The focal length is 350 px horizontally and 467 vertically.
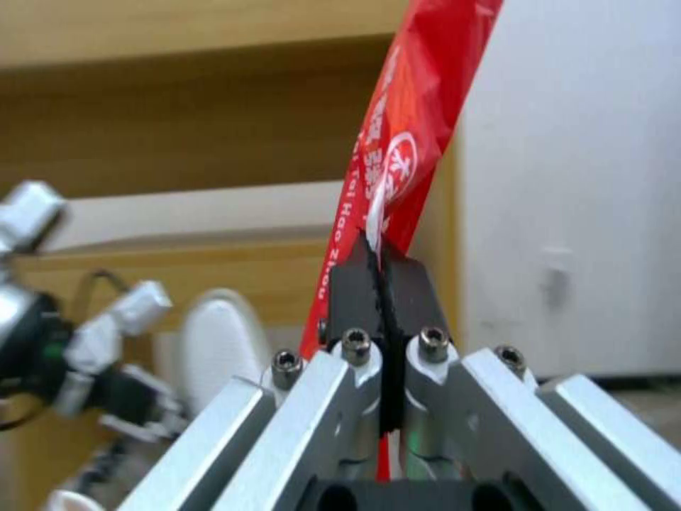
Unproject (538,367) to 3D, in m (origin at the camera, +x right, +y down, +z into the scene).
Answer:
(0.631, 0.269, 1.093)

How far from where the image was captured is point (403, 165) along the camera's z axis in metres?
0.14

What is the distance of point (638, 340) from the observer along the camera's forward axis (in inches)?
42.04

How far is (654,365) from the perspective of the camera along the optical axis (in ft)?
3.53

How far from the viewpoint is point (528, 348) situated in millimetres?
1089

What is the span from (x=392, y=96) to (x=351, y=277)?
5.9 centimetres

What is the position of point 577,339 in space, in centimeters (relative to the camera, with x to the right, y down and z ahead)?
(74.7, 19.8, 107.4)

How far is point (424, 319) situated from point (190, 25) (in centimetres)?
45.0

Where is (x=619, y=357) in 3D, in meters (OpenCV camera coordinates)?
(0.882, 0.241, 1.076)

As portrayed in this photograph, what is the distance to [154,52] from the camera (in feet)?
1.41

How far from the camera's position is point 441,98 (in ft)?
0.45

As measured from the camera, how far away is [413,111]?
0.14 m

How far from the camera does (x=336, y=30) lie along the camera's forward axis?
415 mm

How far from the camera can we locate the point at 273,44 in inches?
16.42
